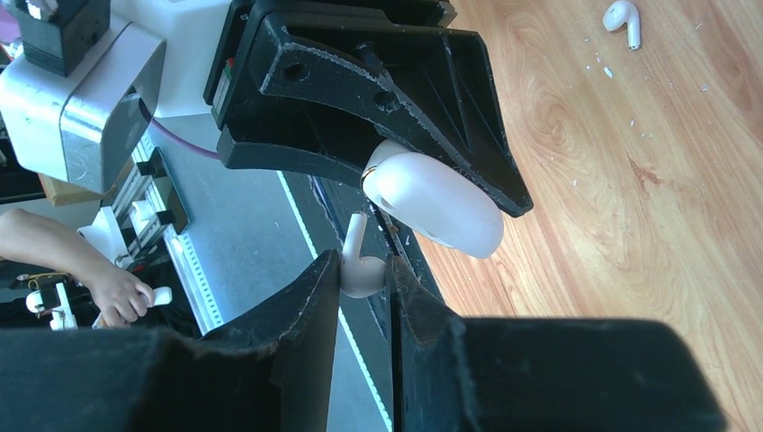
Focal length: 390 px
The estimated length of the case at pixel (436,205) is 6 centimetres.
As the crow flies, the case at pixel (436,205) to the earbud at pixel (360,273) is 4 centimetres.
